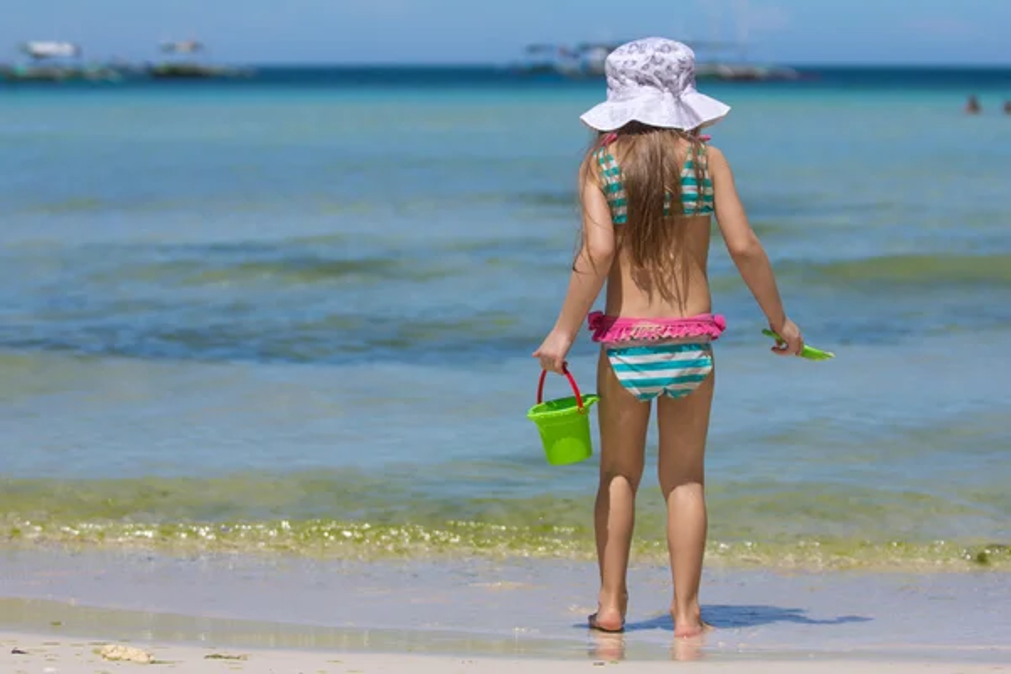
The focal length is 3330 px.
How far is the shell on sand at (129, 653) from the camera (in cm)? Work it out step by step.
Endpoints: (96, 651), (153, 656)
True size ~ 13.0 cm
Size in the image = sqrt((153 - 96)**2 + (656 - 651)**2) = 57 px
Distance from the camera = focal length * true size / size in the image = 3330 * 13.0 / 57 = 759.5 cm
